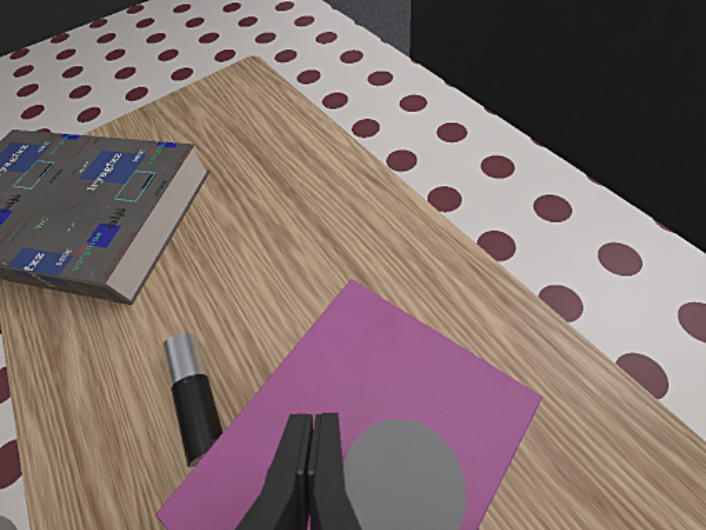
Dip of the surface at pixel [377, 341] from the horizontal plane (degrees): 0
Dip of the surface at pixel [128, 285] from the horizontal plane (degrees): 89
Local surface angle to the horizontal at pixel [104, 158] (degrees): 0
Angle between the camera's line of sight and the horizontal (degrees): 58
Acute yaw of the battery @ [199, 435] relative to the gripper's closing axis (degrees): 65
